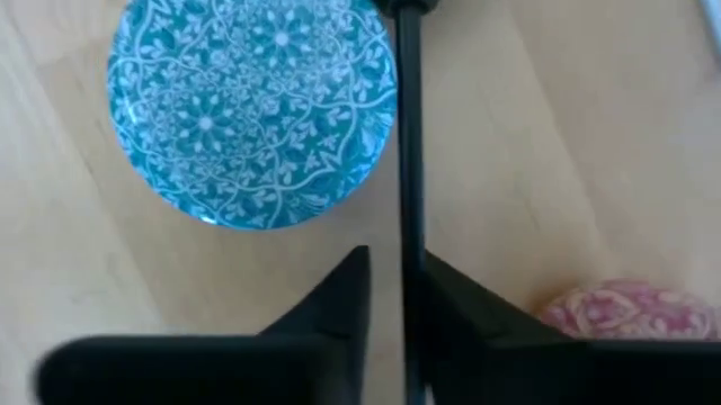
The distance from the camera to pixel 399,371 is 5in.
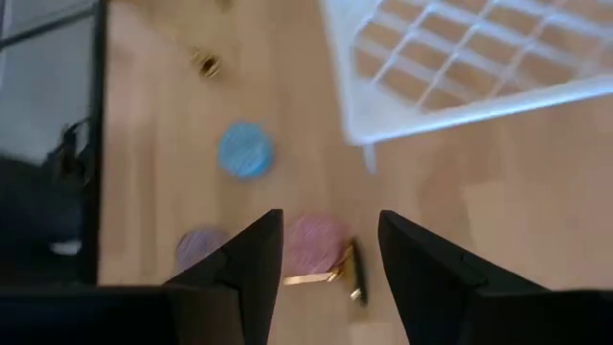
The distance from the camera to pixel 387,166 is 14in.
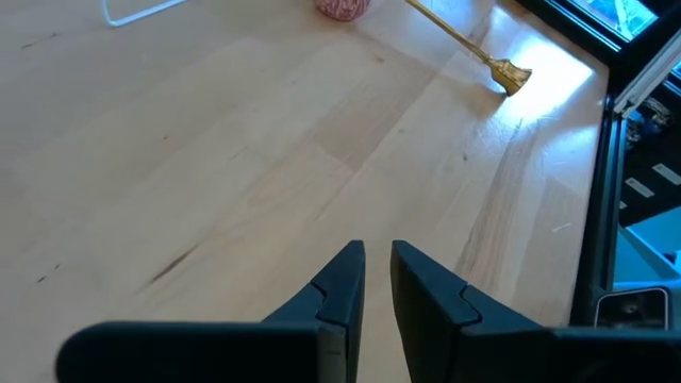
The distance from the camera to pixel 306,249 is 8in.
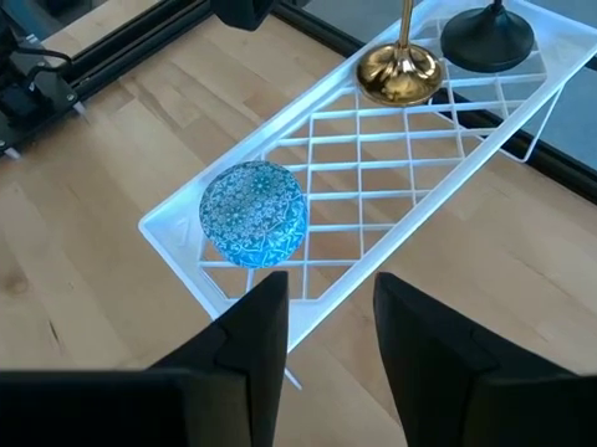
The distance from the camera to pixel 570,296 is 14in.
